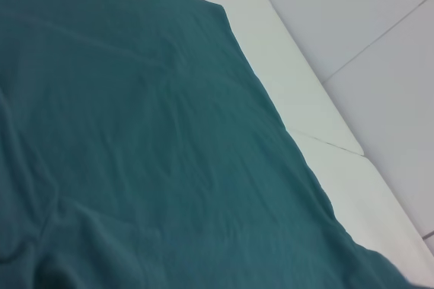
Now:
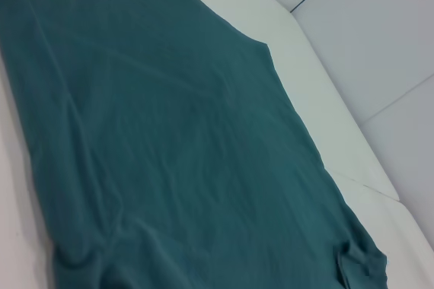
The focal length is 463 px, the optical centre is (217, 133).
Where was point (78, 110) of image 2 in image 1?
[6, 91]
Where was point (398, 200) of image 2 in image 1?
[363, 155]
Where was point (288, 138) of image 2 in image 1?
[246, 102]
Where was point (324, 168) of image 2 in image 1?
[285, 130]
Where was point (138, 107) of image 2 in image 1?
[78, 82]
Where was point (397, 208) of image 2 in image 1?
[361, 163]
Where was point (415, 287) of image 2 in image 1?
[379, 239]
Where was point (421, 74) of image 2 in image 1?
[380, 27]
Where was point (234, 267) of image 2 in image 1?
[189, 241]
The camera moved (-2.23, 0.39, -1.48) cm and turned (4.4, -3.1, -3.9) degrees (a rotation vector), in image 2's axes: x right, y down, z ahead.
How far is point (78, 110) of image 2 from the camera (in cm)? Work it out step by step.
In image 1: (6, 91)
Lens distortion: small
Without the rotation = (6, 91) rotated by (-4.4, 3.1, 3.9) degrees = (39, 114)
Parallax in x = 39 - 78 = -39 px
Pixels from centre = 39 - 217 = -178 px
Depth = (focal length * move right - pixels from centre * move ahead) / parallax = (463 * (-2.23) - (-178) * (-1.48)) / (-39) = (-1032.49 - 263.44) / (-39) = -1295.93 / (-39) = 33.2 cm
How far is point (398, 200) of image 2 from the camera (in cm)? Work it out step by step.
In image 1: (363, 155)
Lens distortion: small
Without the rotation = (363, 155) rotated by (-4.4, 3.1, 3.9) degrees = (389, 203)
Parallax in x = 389 - 398 = -9 px, too small to triangulate
Depth by eye ≈ 90.1 cm
